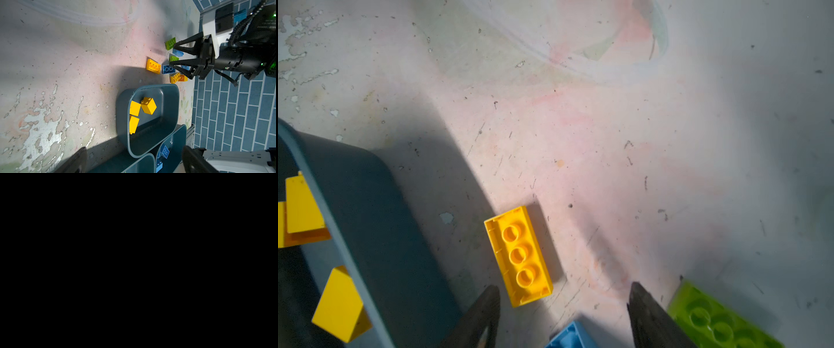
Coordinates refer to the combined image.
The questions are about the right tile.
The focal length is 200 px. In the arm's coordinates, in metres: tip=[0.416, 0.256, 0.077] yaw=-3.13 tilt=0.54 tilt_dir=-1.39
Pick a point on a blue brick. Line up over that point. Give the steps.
Blue brick: at (571, 336)
Where the gripper would land: (565, 255)
Gap right in the picture ≈ 0.004 m
Gap up in the picture ≈ -0.052 m
Picture right, in the arm's axes = (cos(yaw), sin(yaw)) = (cos(-3.13), sin(-3.13)) = (-1.000, -0.012)
Picture up, in the arm's axes = (-sin(yaw), cos(yaw)) = (0.012, -1.000)
Move = gap right * picture right + gap up * picture up = 0.004 * (-1.000, -0.012) + (-0.052) * (0.012, -1.000) = (-0.005, 0.052) m
Goal = tip + move = (0.416, 0.256) + (-0.005, 0.052) = (0.411, 0.308) m
Distance to move = sqrt((-0.005)^2 + 0.052^2) = 0.052 m
Lined up to begin with (within 0.02 m)? 0.052 >= 0.02, so no
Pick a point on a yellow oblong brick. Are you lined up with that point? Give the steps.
Yellow oblong brick: at (519, 255)
Where the gripper would land: (565, 255)
Gap right in the picture ≈ -0.035 m
Gap up in the picture ≈ 0.001 m
Picture right, in the arm's axes = (cos(yaw), sin(yaw)) = (cos(-3.13), sin(-3.13)) = (-1.000, -0.012)
Picture up, in the arm's axes = (-sin(yaw), cos(yaw)) = (0.012, -1.000)
Move = gap right * picture right + gap up * picture up = -0.035 * (-1.000, -0.012) + 0.001 * (0.012, -1.000) = (0.035, -0.001) m
Goal = tip + move = (0.416, 0.256) + (0.035, -0.001) = (0.451, 0.255) m
Distance to move = sqrt(0.035^2 + (-0.001)^2) = 0.035 m
Lined up (within 0.02 m)? 0.035 >= 0.02, so no
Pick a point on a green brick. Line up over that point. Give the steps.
Green brick: at (714, 319)
Where the gripper would land: (565, 255)
Gap right in the picture ≈ 0.101 m
Gap up in the picture ≈ -0.034 m
Picture right, in the arm's axes = (cos(yaw), sin(yaw)) = (cos(-3.13), sin(-3.13)) = (-1.000, -0.012)
Picture up, in the arm's axes = (-sin(yaw), cos(yaw)) = (0.012, -1.000)
Move = gap right * picture right + gap up * picture up = 0.101 * (-1.000, -0.012) + (-0.034) * (0.012, -1.000) = (-0.101, 0.033) m
Goal = tip + move = (0.416, 0.256) + (-0.101, 0.033) = (0.315, 0.289) m
Distance to move = sqrt((-0.101)^2 + 0.033^2) = 0.106 m
Lined up to begin with (within 0.02 m)? 0.106 >= 0.02, so no
